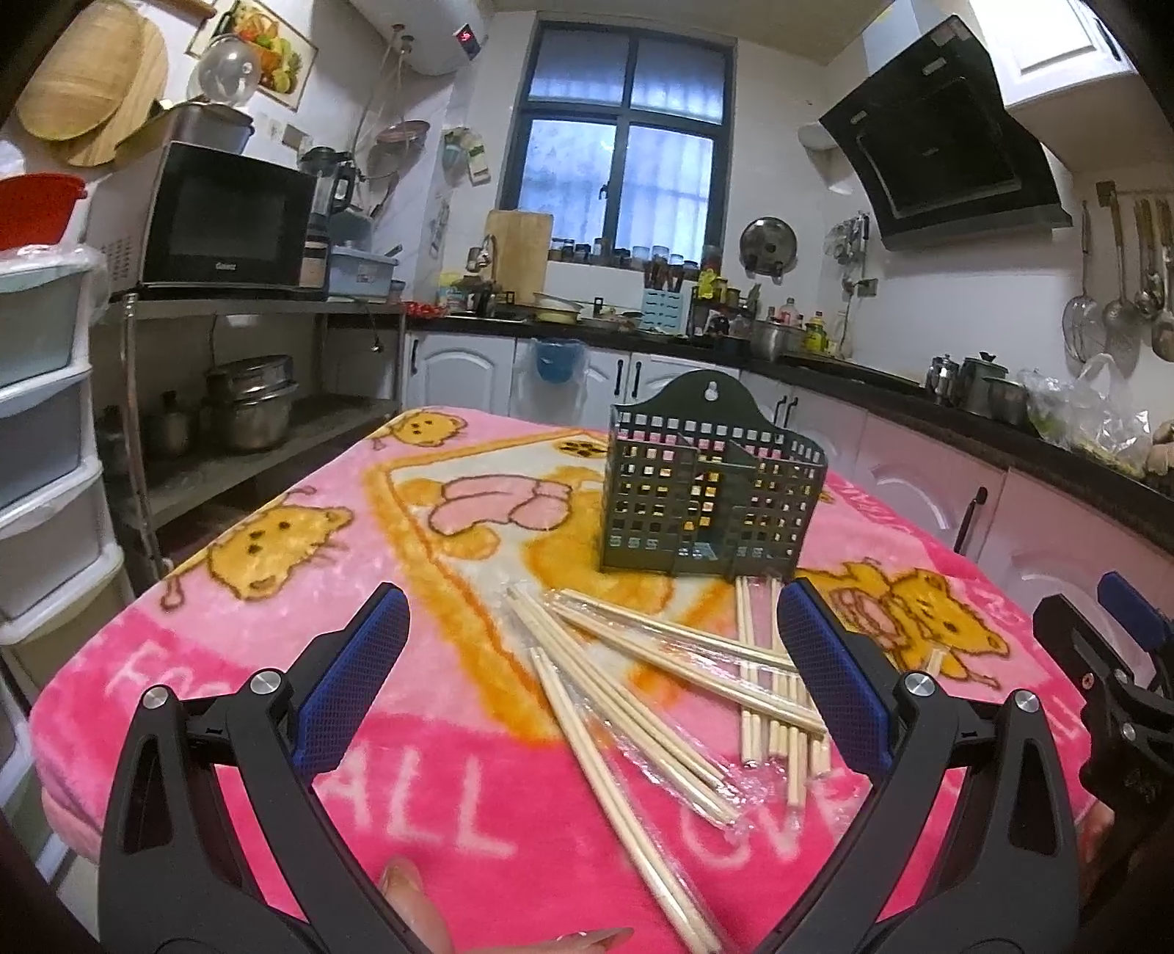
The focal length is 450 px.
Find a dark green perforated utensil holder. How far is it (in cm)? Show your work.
Pixel: (706, 488)
Endpoints: (707, 575), (724, 373)
Apparent span = √((724 − 707)² + (575 − 373)²) = 203 px
Real span ≈ 17.4 cm
Depth = focal length × real span / apparent span = 450 × 17.4 / 203 = 38.6 cm
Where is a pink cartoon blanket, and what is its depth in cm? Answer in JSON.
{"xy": [458, 773], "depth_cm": 15.8}
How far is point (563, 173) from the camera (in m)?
1.974
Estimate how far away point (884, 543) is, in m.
0.440
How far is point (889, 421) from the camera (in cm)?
70.2
